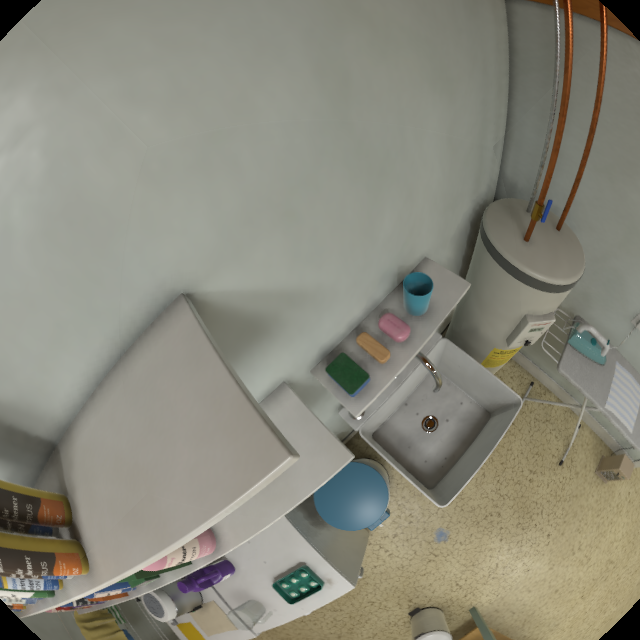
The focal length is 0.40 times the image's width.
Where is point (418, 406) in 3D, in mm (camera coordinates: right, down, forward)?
(509, 447, 1204)

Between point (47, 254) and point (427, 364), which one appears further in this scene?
point (427, 364)

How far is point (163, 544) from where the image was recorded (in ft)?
0.447

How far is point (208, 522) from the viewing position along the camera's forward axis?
0.481ft

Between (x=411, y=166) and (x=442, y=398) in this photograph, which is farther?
(x=442, y=398)

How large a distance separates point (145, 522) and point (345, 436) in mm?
1581

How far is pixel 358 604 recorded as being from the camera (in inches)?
38.87

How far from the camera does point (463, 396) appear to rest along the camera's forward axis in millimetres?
1159

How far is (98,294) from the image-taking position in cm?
20.8

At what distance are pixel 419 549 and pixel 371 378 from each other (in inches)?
63.91

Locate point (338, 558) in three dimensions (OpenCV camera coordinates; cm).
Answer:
(8.0, 102.8, 76.0)

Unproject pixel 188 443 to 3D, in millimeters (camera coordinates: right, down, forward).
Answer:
(-115, 108, 185)

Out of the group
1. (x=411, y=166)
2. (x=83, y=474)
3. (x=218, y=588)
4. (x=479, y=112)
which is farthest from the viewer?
(x=218, y=588)

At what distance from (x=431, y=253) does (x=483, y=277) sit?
292 millimetres

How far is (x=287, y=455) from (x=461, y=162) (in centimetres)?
81.3

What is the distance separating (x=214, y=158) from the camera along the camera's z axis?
8.64 inches

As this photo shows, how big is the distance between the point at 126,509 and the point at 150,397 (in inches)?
5.22

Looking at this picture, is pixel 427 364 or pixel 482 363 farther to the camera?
pixel 482 363

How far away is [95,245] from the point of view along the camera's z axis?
18.1 cm

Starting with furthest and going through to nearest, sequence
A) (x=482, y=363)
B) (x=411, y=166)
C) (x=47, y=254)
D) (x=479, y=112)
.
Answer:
1. (x=482, y=363)
2. (x=479, y=112)
3. (x=411, y=166)
4. (x=47, y=254)

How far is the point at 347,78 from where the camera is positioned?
0.781 feet

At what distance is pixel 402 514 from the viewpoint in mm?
1326

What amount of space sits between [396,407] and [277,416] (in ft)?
2.802
